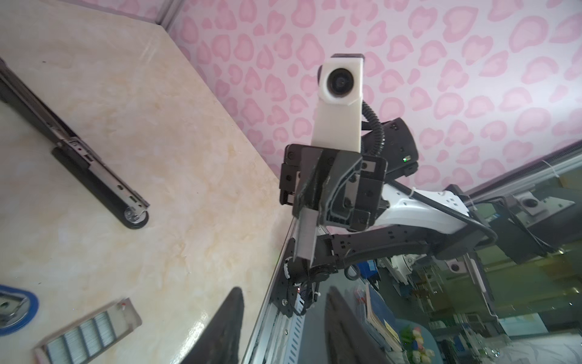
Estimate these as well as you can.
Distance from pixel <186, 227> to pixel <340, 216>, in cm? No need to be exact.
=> I get 33cm.
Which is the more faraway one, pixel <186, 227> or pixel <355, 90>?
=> Pixel <186, 227> is farther.
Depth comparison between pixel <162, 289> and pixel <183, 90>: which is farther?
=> Pixel <183, 90>, I'd say.
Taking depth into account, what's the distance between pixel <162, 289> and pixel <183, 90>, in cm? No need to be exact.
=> Close to 48cm.
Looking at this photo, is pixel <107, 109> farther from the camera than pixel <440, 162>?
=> no
